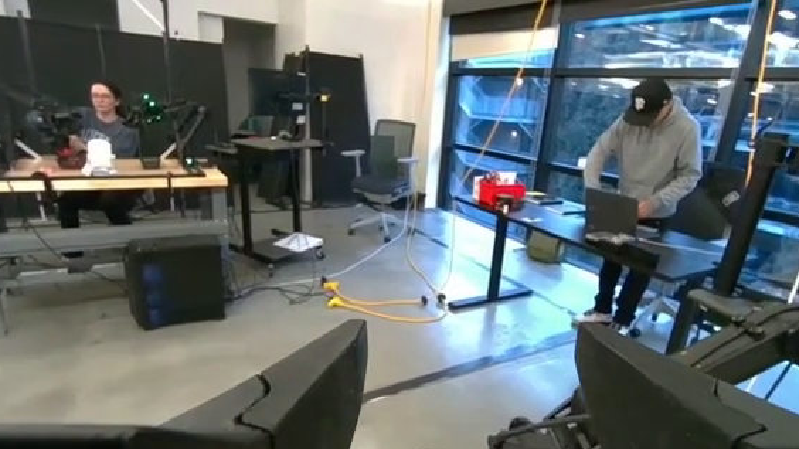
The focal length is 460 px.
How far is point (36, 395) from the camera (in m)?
2.011
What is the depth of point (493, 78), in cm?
493.0
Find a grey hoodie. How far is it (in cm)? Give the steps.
Pixel: (655, 150)
Edge pixels: (607, 130), (700, 173)
Size in pixels = √((700 − 607)² + (173 − 130)²) = 102 px
Physical size ≈ 52.8 cm
Depth = focal length × physical size ÷ size in pixels = 460 × 52.8 ÷ 102 = 238.1 cm
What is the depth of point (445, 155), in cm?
563.1
